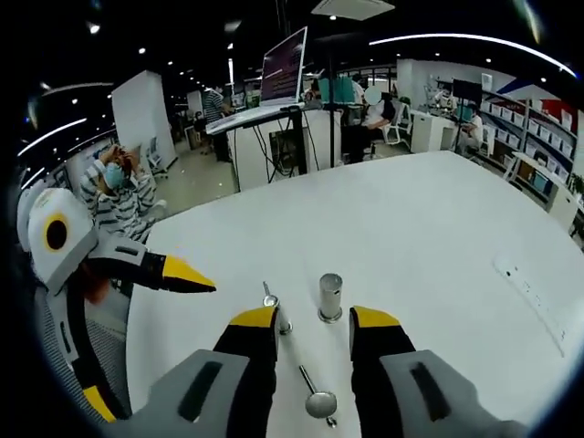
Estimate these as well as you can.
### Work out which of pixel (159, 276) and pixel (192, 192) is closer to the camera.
pixel (159, 276)

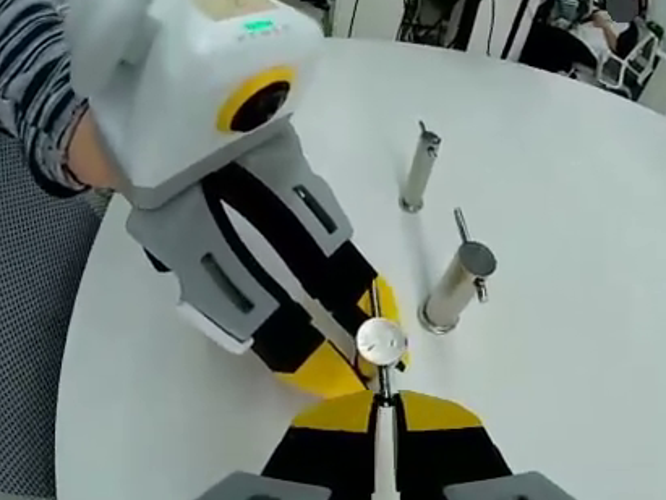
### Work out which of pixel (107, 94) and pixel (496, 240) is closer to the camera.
pixel (107, 94)

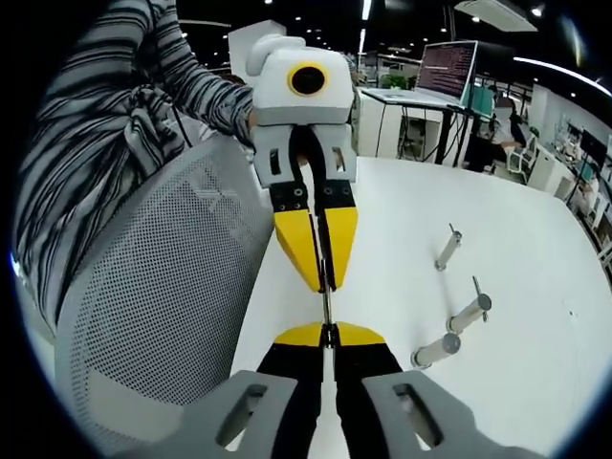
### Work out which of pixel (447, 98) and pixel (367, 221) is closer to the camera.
pixel (367, 221)

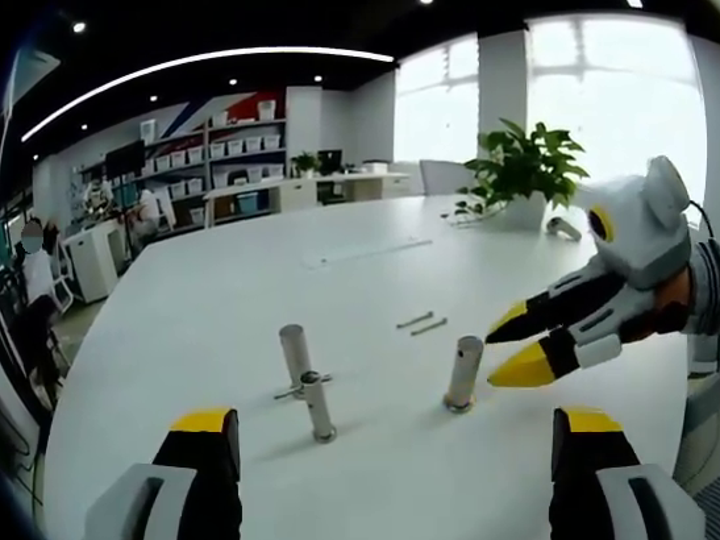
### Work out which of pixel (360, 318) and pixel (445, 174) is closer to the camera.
pixel (360, 318)

